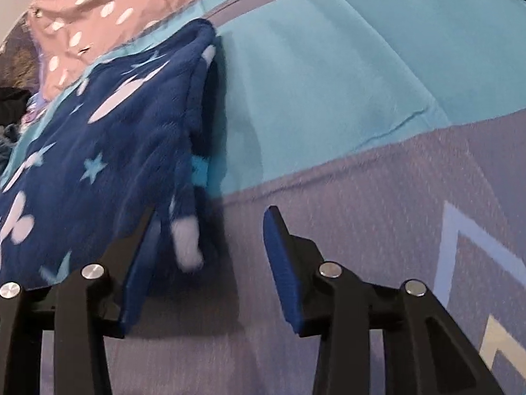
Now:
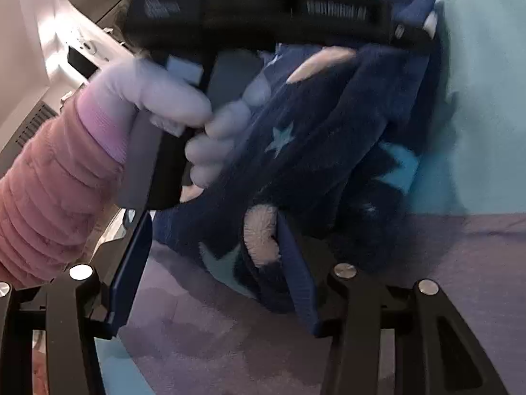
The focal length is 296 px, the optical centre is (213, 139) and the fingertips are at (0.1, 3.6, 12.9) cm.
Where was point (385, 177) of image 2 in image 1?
[189, 179]
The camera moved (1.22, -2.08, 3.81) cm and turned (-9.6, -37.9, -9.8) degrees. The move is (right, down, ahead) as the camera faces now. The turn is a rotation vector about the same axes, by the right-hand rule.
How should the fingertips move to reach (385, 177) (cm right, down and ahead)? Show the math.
Match in image 1: (189, 179)
Lens distortion: too large to triangulate
Depth by eye ≈ 15.7 cm
Right of the camera ≈ 10.5 cm
Down from the camera ≈ 2.3 cm
Offset = (right, down, depth) - fingertips = (10.5, 2.3, 15.7) - (0.1, 3.6, 12.9) = (10.4, -1.3, 2.8) cm
Between the fingers? no
